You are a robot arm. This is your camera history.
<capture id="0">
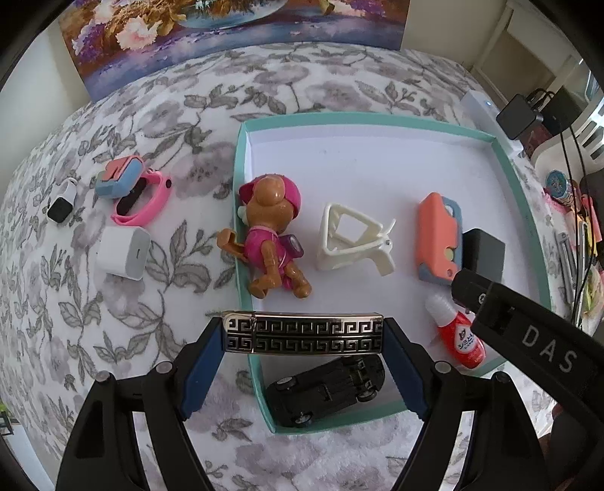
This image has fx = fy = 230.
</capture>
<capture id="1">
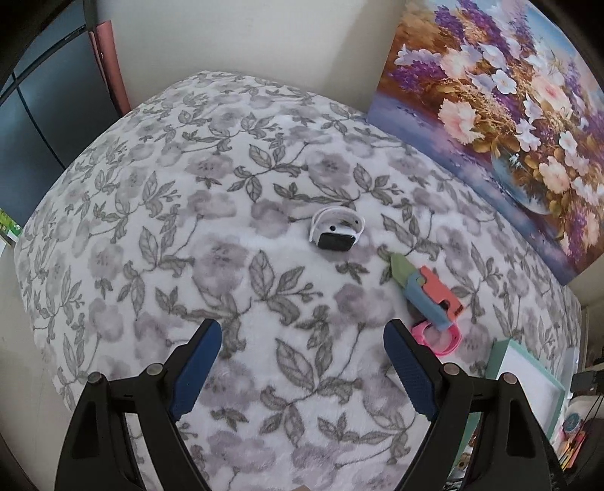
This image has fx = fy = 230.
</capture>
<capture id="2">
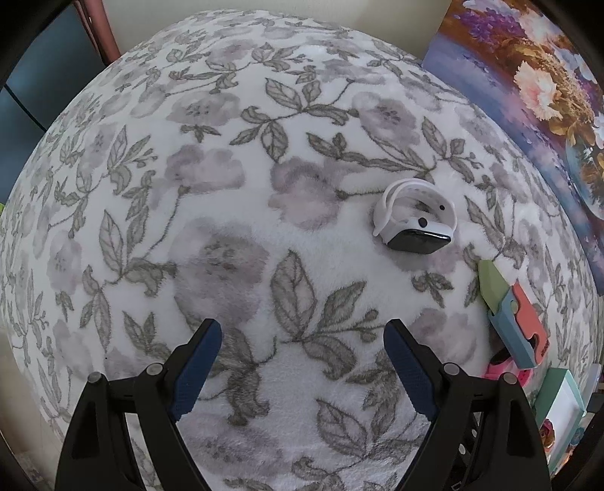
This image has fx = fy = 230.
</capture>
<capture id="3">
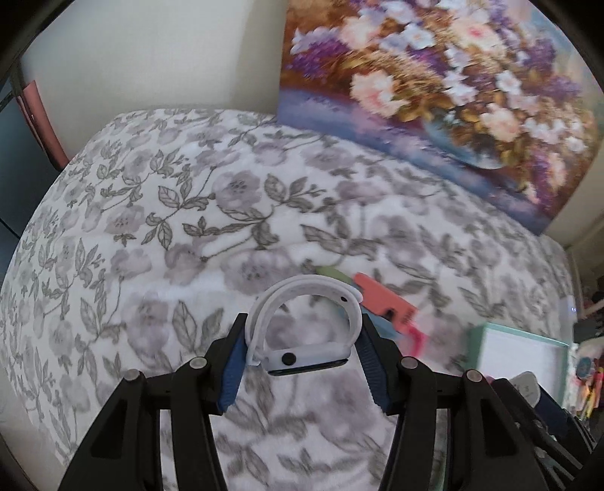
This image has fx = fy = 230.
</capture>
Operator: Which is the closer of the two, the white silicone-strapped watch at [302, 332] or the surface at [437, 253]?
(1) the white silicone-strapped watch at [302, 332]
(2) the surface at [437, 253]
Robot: 1
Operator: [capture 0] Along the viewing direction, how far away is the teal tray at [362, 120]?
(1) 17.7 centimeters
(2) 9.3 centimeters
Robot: 1
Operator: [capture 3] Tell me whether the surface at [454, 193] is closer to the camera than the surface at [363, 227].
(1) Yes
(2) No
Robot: 2
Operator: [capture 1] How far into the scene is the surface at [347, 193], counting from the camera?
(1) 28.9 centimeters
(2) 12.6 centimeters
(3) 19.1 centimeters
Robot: 1
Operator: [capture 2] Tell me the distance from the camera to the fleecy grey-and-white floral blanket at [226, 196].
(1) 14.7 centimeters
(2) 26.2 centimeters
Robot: 1
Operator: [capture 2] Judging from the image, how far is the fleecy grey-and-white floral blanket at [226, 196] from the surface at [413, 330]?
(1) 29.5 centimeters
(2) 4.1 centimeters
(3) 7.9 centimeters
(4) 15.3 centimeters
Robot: 4
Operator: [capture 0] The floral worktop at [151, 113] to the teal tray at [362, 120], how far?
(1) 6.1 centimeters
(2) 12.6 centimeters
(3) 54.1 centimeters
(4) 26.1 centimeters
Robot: 4
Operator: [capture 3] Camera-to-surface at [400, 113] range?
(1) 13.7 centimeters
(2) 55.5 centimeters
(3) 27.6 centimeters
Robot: 3
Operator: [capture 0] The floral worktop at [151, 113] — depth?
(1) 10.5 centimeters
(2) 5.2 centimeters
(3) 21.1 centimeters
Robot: 3
